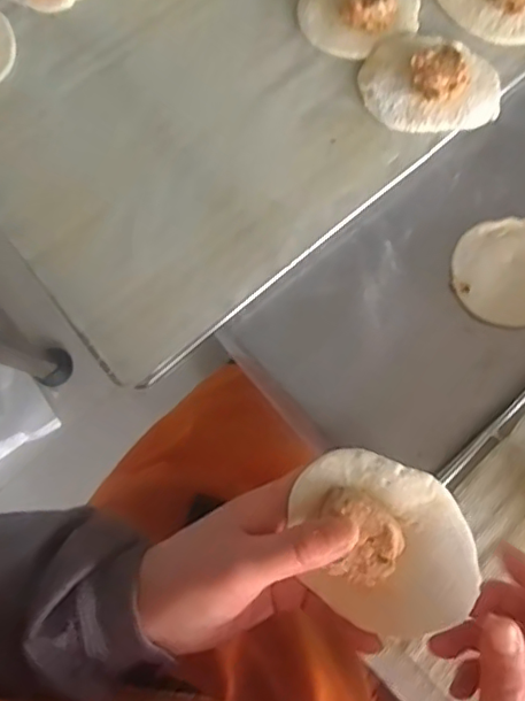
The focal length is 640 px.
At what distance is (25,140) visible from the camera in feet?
1.72

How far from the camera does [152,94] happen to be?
1.743ft

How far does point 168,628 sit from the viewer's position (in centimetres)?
31.1

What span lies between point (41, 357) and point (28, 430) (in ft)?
0.46

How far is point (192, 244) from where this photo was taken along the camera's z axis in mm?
518

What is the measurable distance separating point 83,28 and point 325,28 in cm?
20.2

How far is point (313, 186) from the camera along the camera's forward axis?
0.51 meters

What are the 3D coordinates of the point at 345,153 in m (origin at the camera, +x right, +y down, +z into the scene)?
(0.067, -0.159, 0.508)

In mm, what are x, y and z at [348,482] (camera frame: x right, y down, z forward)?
(44, 67, 328)

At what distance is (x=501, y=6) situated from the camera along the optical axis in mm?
510

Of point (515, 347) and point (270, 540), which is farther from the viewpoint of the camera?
point (515, 347)

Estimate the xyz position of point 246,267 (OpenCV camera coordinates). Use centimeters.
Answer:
(-1.2, -6.6, 50.6)

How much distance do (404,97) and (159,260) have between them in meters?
0.24

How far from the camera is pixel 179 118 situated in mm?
529

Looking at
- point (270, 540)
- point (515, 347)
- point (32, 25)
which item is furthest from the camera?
point (32, 25)

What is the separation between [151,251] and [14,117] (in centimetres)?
15.5

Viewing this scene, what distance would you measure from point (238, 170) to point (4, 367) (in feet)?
2.99

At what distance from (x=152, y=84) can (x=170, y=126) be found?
0.04 meters

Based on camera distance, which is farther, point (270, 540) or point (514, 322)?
point (514, 322)

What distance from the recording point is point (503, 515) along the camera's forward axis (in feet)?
1.43

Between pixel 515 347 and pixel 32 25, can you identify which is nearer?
pixel 515 347

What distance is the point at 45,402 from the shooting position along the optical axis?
1285mm

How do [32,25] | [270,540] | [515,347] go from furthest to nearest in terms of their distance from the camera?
[32,25] → [515,347] → [270,540]
